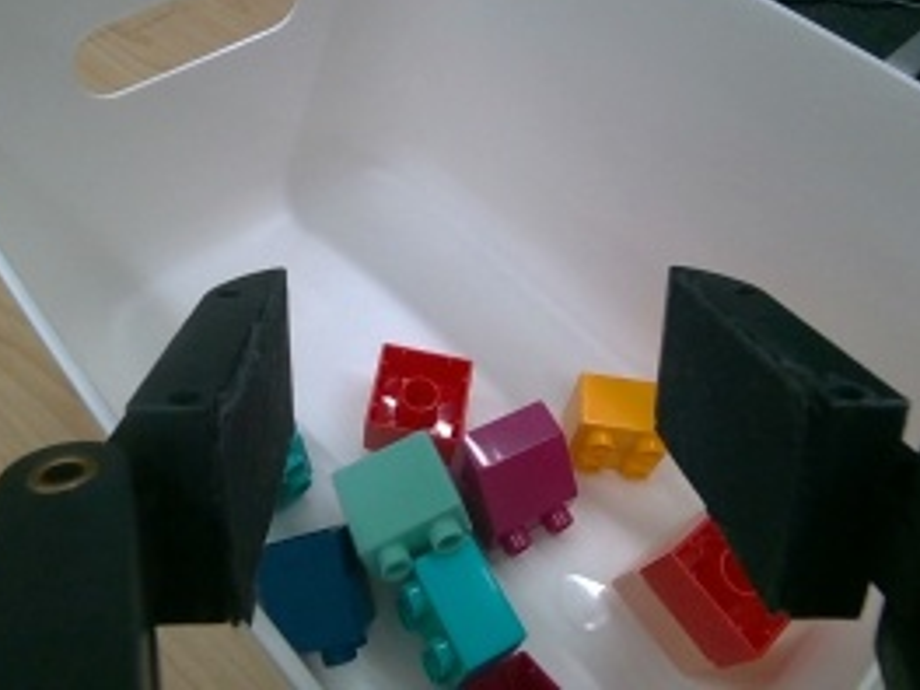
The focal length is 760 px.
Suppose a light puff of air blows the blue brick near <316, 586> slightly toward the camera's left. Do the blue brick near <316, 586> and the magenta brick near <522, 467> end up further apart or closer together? further apart
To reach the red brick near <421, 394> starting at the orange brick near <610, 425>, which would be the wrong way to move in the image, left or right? right
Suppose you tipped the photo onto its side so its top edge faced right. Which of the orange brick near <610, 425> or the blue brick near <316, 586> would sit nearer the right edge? the orange brick
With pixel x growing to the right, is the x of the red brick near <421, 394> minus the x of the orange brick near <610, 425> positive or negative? negative
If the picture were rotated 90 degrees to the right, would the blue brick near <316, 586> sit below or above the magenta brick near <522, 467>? above
